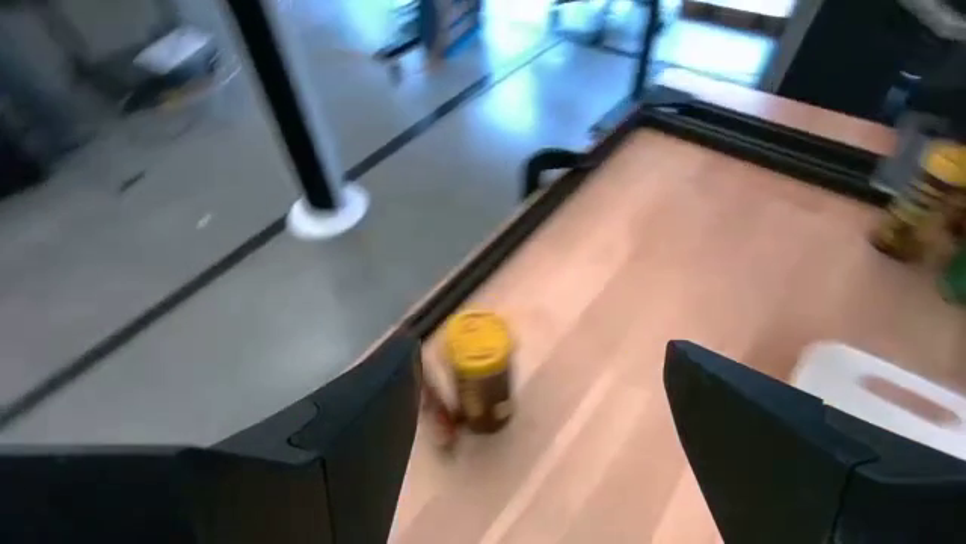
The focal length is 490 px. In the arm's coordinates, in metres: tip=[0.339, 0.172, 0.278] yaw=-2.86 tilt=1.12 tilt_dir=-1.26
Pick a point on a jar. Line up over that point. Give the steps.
Jar: at (479, 367)
Spot straight below the gripper: below the picture
Gap right in the picture: about -0.026 m
Gap up in the picture: about 0.115 m
Picture right, in the arm's axes = (cos(yaw), sin(yaw)) = (cos(-2.86), sin(-2.86)) = (-0.961, -0.278)
Picture up, in the arm's axes = (-sin(yaw), cos(yaw)) = (0.278, -0.961)
Move = gap right * picture right + gap up * picture up = -0.026 * (-0.961, -0.278) + 0.115 * (0.278, -0.961) = (0.057, -0.103) m
Target = tip + move = (0.339, 0.172) + (0.057, -0.103) = (0.396, 0.069) m
Length of the move = sqrt(0.057^2 + (-0.103)^2) = 0.118 m
Lined up to begin with (within 0.02 m)? 0.118 >= 0.02, so no
